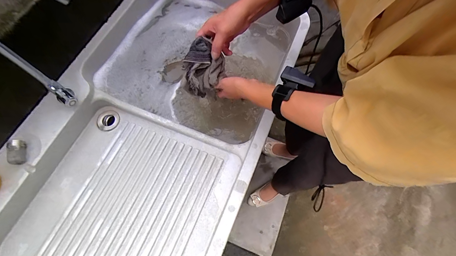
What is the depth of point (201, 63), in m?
0.48
